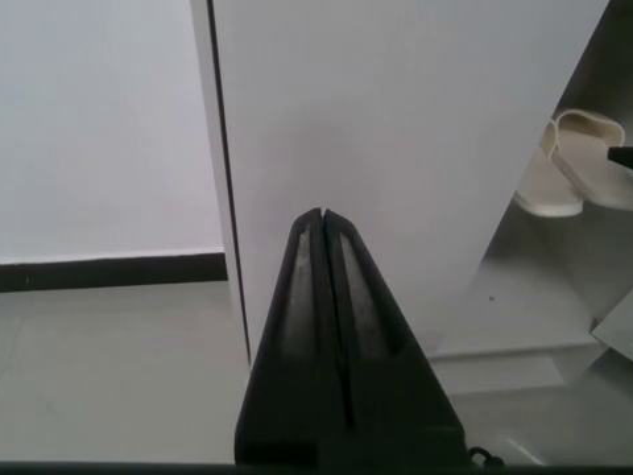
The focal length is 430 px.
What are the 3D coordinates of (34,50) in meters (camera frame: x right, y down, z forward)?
(-0.321, -0.213, 0.471)

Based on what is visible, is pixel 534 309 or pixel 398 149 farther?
pixel 534 309

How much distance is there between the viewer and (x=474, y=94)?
28.8 cm

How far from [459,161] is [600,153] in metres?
0.259

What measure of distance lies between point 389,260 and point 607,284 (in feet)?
1.157

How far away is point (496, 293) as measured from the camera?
1.996 feet

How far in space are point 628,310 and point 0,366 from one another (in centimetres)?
86.6

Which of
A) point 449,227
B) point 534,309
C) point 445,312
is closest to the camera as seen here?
point 449,227

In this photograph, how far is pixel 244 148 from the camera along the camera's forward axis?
289 millimetres

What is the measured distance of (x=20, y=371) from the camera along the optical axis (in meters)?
0.618

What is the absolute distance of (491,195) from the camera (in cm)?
35.5

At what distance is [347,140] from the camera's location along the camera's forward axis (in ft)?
0.979

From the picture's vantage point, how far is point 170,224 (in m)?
0.654

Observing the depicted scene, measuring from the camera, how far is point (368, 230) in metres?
0.361

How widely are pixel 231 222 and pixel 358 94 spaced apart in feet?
0.432

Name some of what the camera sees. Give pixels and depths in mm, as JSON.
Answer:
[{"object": "white slippers", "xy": [586, 166], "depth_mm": 465}]

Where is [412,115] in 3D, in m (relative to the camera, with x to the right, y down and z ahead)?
(0.063, -0.081, 0.292)

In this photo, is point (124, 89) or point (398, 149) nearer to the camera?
point (398, 149)
